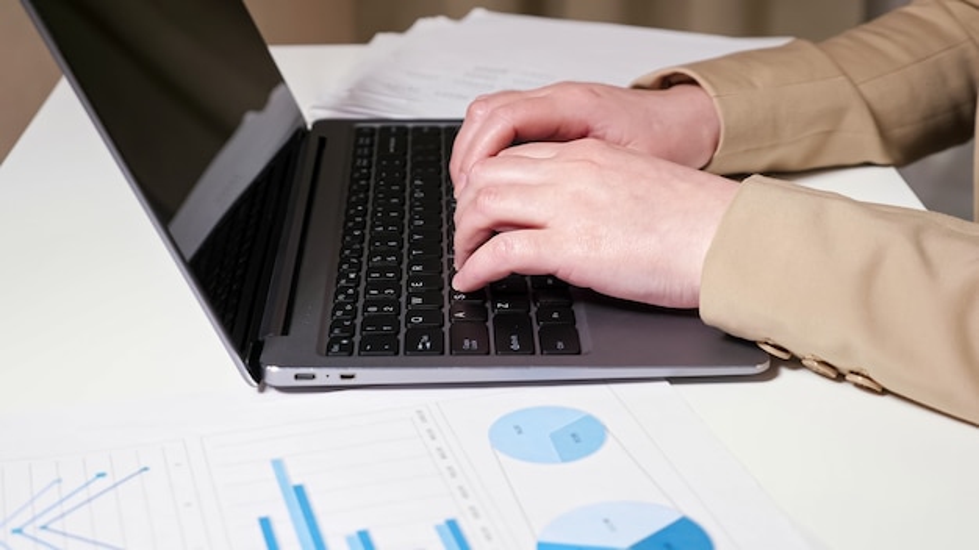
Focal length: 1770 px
The camera sees the laptop keyboard at <419, 266> at a depth of 86.6 cm.
